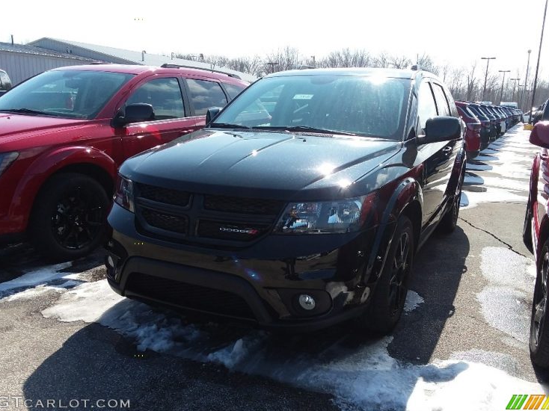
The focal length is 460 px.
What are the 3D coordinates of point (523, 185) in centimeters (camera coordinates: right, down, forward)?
(516, -41, 937)

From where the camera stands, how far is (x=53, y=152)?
12.9ft

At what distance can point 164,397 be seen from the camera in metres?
2.37

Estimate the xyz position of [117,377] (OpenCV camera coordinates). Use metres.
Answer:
(-0.85, 0.94, 2.51)

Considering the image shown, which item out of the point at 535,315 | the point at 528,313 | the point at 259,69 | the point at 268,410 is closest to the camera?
the point at 268,410

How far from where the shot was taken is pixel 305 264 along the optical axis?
2306mm

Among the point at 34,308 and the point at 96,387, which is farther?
the point at 34,308

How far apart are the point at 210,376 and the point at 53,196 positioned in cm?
228

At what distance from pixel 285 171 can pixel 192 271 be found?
0.73 metres

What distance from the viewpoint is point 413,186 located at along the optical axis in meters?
3.02

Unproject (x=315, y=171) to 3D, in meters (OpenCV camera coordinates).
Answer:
(0.23, -0.19, 2.53)

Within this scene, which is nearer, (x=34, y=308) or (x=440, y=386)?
(x=440, y=386)

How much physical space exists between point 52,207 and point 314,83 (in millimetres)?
2461

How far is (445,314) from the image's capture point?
340 cm

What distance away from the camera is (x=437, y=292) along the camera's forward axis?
3.79 m

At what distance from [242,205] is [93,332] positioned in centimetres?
143

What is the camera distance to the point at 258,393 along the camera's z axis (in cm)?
242

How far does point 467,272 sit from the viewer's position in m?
4.29

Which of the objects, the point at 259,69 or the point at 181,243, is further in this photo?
the point at 259,69

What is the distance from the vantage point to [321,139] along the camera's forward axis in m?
3.16

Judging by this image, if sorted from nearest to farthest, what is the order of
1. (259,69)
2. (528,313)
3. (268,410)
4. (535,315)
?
1. (268,410)
2. (535,315)
3. (528,313)
4. (259,69)

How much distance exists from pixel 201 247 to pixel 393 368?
4.31 ft

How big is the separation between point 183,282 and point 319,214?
0.80 metres
